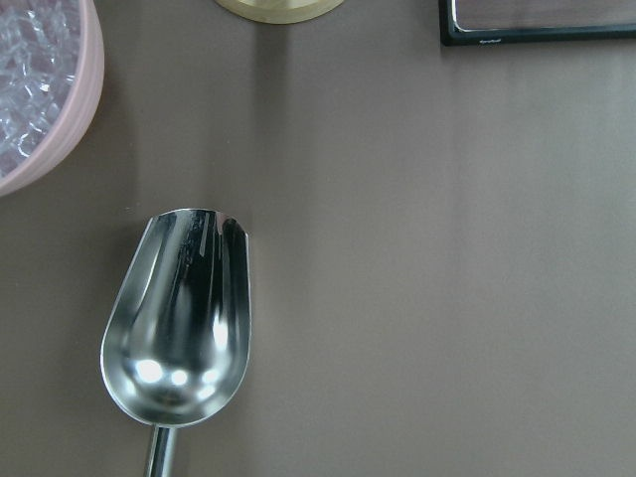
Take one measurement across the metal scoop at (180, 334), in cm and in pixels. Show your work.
True size ≈ 14.9 cm
Opposite edges: (150, 424), (222, 214)
Apparent size = √((222 - 150)² + (424 - 214)²) = 222 px
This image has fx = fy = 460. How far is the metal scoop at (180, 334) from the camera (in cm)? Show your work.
Depth = focal length × true size / apparent size = 460 × 14.9 / 222 = 30.9 cm
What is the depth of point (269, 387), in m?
0.351
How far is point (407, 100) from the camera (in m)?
0.349
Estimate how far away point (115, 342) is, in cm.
30.9
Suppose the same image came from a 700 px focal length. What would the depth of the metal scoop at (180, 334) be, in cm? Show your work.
Depth = focal length × true size / apparent size = 700 × 14.9 / 222 = 47.0 cm
